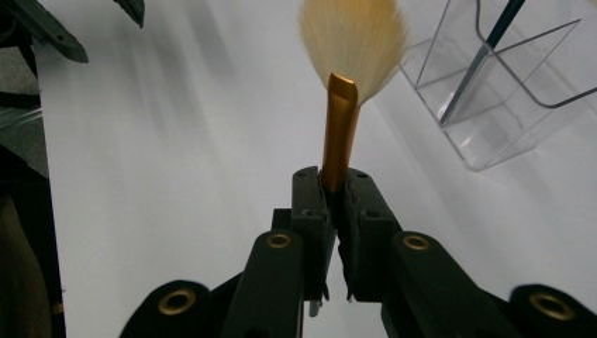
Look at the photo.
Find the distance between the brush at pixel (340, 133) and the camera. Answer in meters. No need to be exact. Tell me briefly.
It's about 0.09 metres away.

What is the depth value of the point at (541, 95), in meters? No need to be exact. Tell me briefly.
The point at (541, 95) sits about 0.21 metres away.

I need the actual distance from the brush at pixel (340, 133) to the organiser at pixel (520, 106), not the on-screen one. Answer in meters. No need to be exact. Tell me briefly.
Approximately 0.13 metres.

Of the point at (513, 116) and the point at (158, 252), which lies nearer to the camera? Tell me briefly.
Looks like the point at (513, 116).

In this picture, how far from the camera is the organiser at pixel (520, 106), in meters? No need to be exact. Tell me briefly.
Its depth is about 0.16 metres.

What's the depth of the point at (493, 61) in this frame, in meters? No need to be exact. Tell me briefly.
Estimated at 0.16 metres.

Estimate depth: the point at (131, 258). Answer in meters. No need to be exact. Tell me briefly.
Approximately 0.23 metres.

